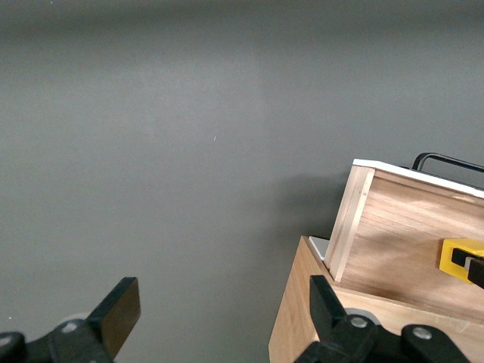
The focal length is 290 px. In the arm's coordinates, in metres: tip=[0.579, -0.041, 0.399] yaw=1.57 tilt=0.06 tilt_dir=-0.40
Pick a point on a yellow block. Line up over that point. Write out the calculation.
Yellow block: at (467, 245)
Going straight down, the gripper lands at: (243, 187)
Error right in the picture ≈ 0.317 m
Error up in the picture ≈ -0.063 m
Picture right, in the arm's axes = (cos(yaw), sin(yaw)) = (cos(1.57), sin(1.57)) = (0.001, 1.000)
Picture up, in the arm's axes = (-sin(yaw), cos(yaw)) = (-1.000, 0.001)
Move = error right × picture right + error up × picture up = 0.317 × (0.001, 1.000) + (-0.063) × (-1.000, 0.001) = (0.063, 0.317) m
Target = tip + move = (0.579, -0.041) + (0.063, 0.317) = (0.642, 0.276) m
Length of the move = √(0.063² + 0.317²) = 0.323 m
Lined up before moving (within 0.02 m)? 0.323 ≥ 0.02, so no
